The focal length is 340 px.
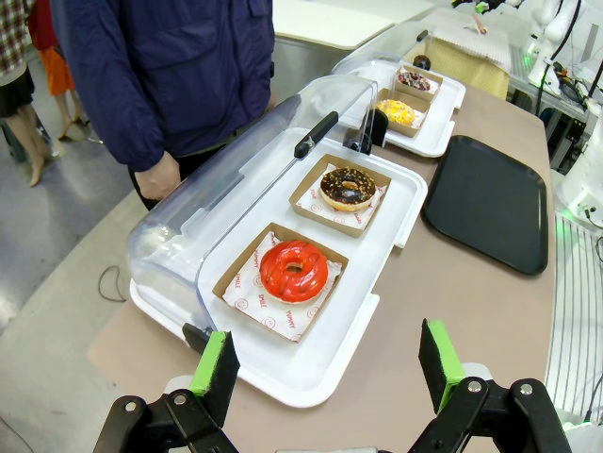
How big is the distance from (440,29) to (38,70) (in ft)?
15.999

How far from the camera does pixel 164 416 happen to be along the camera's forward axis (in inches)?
3.52

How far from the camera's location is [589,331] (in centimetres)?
58.6

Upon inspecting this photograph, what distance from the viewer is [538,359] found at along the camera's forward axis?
0.418 meters

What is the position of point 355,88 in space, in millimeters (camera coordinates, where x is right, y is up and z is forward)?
(71, 235, 474)

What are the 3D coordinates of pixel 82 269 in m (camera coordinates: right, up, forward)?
(-1.126, -0.126, 1.436)

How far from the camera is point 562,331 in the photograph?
587 millimetres

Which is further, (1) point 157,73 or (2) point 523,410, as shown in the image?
(1) point 157,73

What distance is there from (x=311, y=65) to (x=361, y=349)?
6.733 feet

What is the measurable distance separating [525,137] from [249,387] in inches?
36.91

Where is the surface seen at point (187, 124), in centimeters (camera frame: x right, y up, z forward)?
(-21.8, 21.7, 56.4)

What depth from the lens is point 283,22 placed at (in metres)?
1.127

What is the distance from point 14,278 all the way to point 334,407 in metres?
1.954

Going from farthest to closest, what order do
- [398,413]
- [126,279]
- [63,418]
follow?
1. [126,279]
2. [63,418]
3. [398,413]

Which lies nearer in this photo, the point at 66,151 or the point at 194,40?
the point at 194,40

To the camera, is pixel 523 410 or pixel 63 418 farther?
pixel 63 418

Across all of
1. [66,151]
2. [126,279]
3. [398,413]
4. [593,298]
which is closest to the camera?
[398,413]

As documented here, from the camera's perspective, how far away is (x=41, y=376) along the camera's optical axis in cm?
107.1

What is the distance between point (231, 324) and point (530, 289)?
1.605ft

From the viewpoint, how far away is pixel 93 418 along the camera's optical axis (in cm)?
101.0

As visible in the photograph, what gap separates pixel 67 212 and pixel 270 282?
6.270 feet

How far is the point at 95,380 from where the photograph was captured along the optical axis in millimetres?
1104

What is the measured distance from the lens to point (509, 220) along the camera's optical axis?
58.7cm
